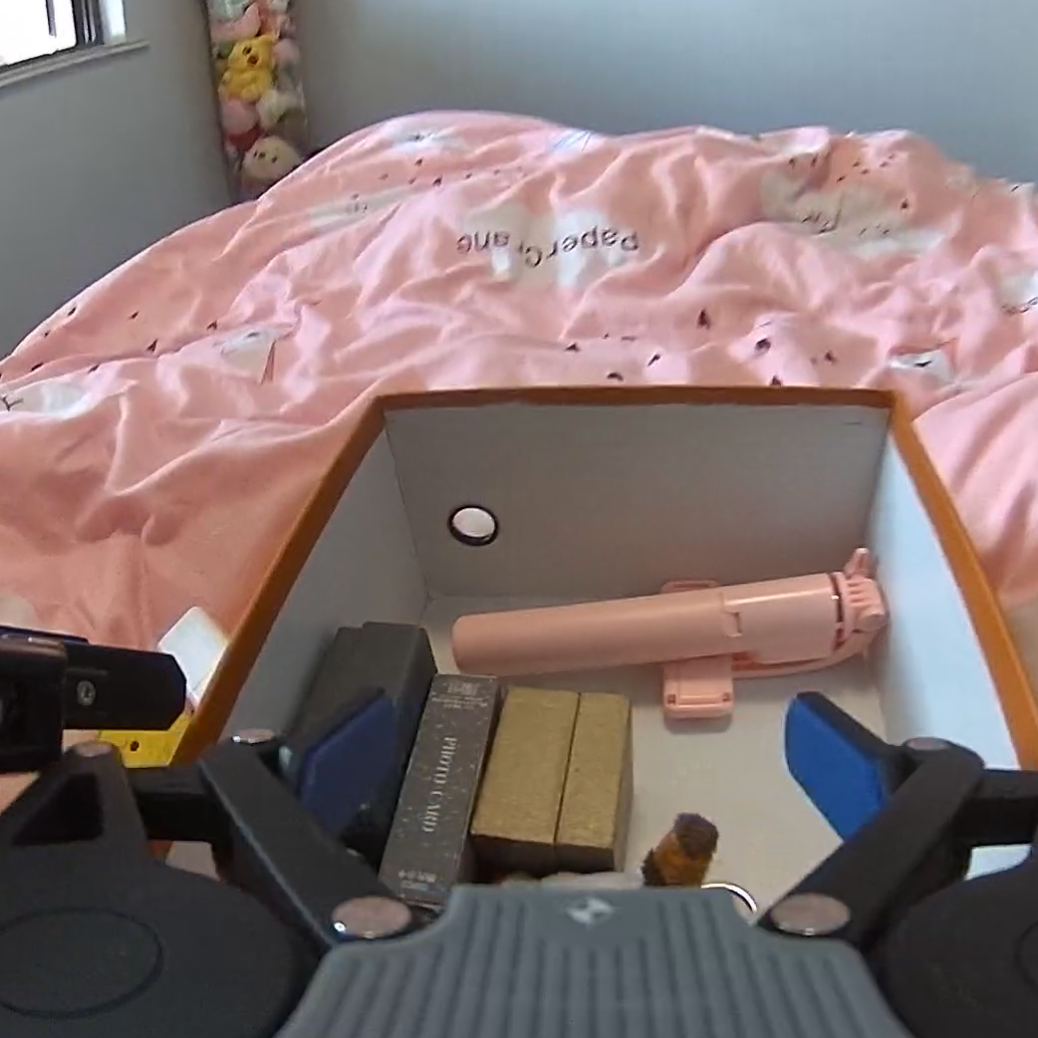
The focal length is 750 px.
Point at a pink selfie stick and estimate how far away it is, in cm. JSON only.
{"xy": [664, 629], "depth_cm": 30.3}
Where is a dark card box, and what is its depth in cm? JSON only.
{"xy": [445, 770], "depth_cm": 23.0}
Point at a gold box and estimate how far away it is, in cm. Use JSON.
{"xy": [556, 770], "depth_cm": 22.8}
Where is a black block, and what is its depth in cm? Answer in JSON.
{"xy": [373, 665], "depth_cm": 24.2}
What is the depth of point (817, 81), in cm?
170.1
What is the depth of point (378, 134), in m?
1.102
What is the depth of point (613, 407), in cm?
29.7
